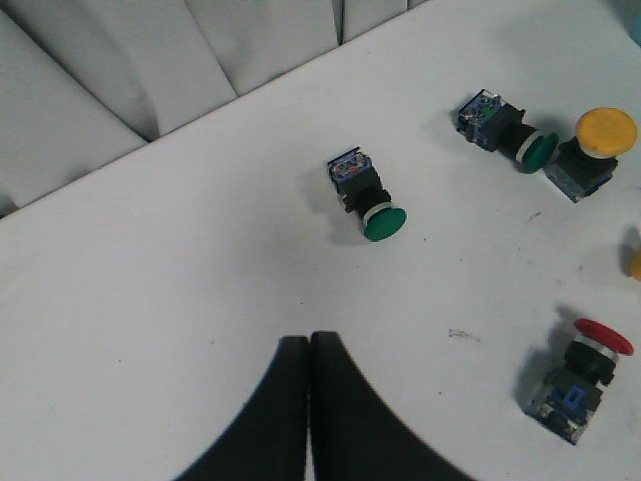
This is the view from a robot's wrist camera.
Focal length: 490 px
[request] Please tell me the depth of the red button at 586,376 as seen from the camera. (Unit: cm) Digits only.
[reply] 32.6
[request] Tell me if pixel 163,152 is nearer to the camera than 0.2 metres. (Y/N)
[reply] N.
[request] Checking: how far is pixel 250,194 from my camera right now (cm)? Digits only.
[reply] 46.2
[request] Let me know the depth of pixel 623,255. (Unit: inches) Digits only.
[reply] 15.3
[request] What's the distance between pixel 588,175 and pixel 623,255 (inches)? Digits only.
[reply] 2.7
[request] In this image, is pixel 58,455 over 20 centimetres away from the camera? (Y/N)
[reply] Y.
